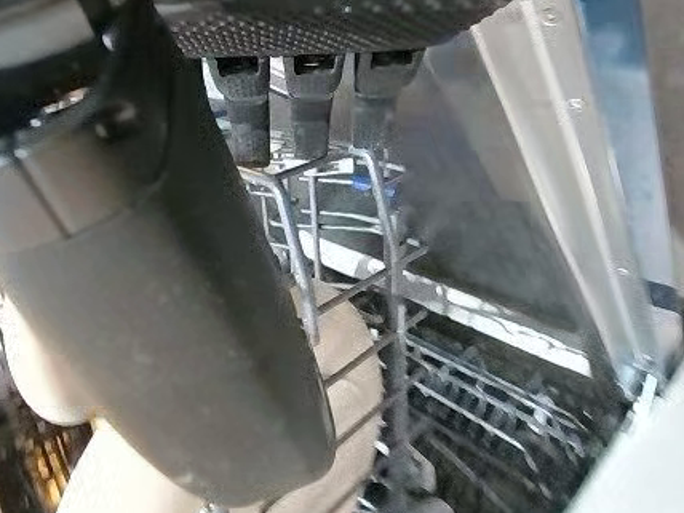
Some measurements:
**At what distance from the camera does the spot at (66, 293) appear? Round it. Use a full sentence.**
The distance between the lens and the spot at (66, 293) is 2 in.

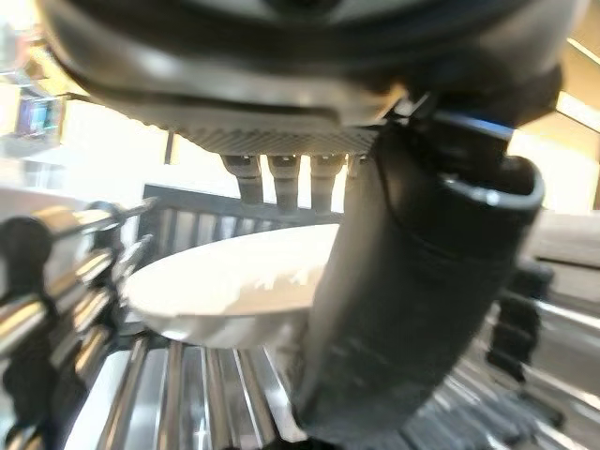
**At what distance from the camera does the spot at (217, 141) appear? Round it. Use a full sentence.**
The distance between the lens and the spot at (217, 141) is 3 in.

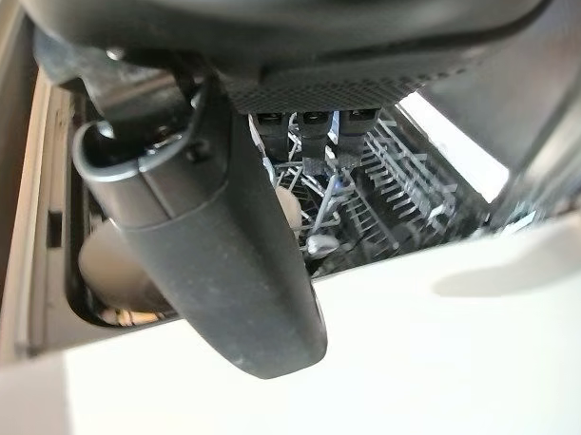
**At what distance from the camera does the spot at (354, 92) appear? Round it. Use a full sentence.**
The distance between the lens and the spot at (354, 92) is 3 in.

